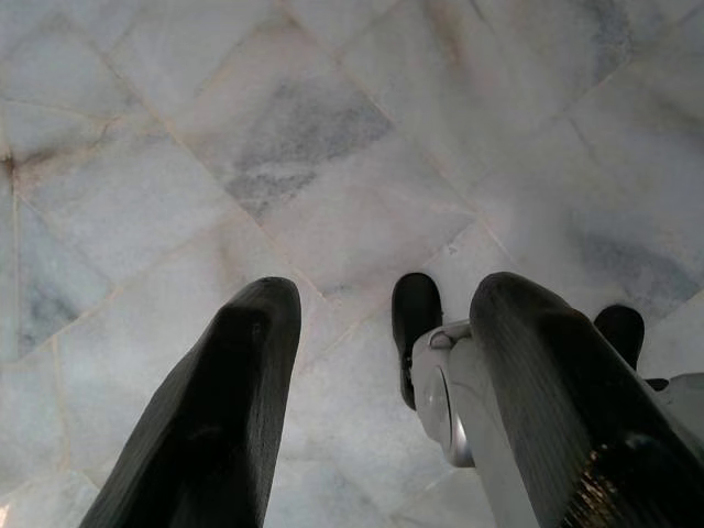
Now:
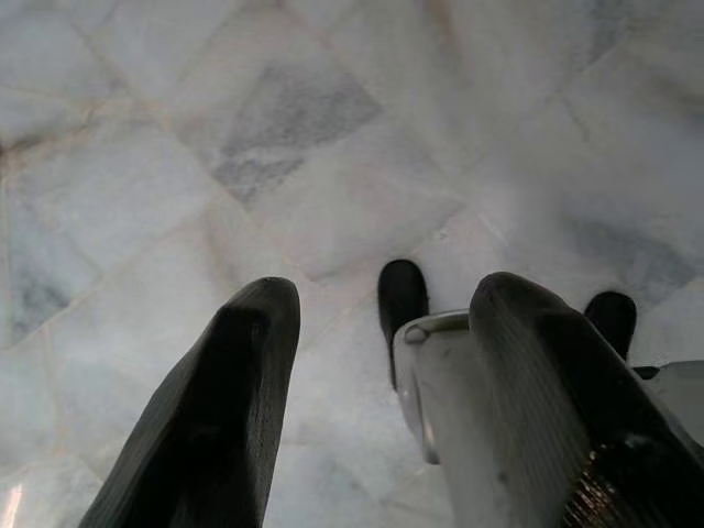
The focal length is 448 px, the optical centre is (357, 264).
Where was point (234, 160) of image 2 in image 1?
[247, 174]
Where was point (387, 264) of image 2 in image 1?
[402, 277]
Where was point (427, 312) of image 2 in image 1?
[441, 323]
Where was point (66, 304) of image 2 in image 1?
[75, 316]
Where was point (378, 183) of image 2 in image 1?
[389, 198]
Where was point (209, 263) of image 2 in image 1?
[220, 276]
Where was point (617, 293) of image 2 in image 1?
[624, 306]
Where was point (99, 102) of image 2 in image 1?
[114, 117]
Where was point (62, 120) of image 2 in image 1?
[76, 134]
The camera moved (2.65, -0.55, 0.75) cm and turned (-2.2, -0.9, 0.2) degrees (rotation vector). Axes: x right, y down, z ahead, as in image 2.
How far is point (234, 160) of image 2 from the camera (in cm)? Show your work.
Match in image 1: (247, 174)
Lens distortion: small
Corrected for the turn = (247, 174) rotated by (2.2, 0.9, -0.2) degrees = (253, 157)
Disparity in x = 253 - 234 = 19 px
Pixels from centre = 253 - 357 = -104 px
Depth = (focal length * move right - pixels from centre * move ahead) / disparity = (448 * 2.65 - (-104) * 0.75) / 19 = (1187.2 - (-78)) / 19 = 1265.2 / 19 = 66.6 cm
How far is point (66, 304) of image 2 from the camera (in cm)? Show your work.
Match in image 1: (75, 316)
Lens distortion: small
Corrected for the turn = (75, 316) rotated by (2.2, 0.9, -0.2) degrees = (86, 299)
Disparity in x = 86 - 66 = 20 px
Pixels from centre = 86 - 357 = -271 px
Depth = (focal length * move right - pixels from centre * move ahead) / disparity = (448 * 2.65 - (-271) * 0.75) / 20 = (1187.2 - (-203.25)) / 20 = 1390.45 / 20 = 69.5 cm
